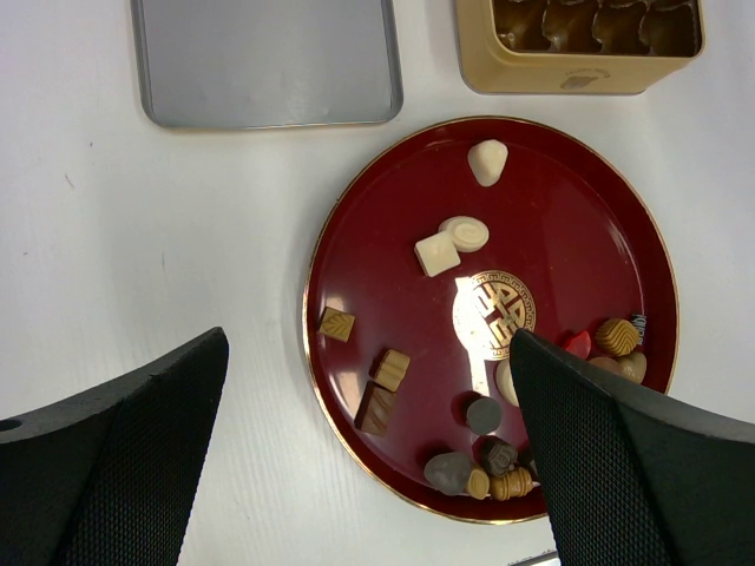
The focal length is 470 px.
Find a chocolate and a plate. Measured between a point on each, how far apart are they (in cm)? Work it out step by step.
Chocolate: pixel (373, 418), depth ~ 32.3 cm
Plate: pixel (575, 258), depth ~ 38.1 cm
Difference across the image ~ 20.1 cm
Depth difference = 38.1 - 32.3 = 5.8 cm
Straight-line distance = sqrt(difference across the image**2 + depth difference**2) = sqrt(20.1**2 + 5.8**2) = 20.9 cm
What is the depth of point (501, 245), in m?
0.368
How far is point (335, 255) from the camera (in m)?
0.340
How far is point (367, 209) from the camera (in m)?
0.346
